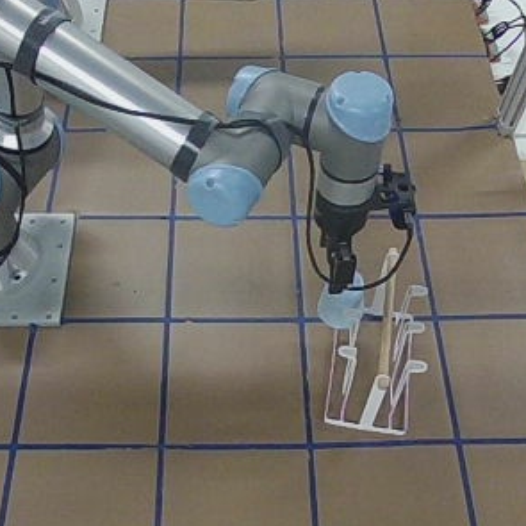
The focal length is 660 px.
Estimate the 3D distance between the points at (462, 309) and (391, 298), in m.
0.26
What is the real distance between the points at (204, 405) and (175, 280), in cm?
26.2
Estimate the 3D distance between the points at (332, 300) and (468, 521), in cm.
39.4
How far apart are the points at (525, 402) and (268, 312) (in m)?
0.46
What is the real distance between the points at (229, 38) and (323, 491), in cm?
112.0
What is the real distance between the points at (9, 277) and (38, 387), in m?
0.21
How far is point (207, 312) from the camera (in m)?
1.19
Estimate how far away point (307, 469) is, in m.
1.04
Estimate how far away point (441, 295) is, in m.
1.20
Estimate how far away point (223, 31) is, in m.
1.58
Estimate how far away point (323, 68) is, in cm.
151.0
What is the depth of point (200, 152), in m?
0.71
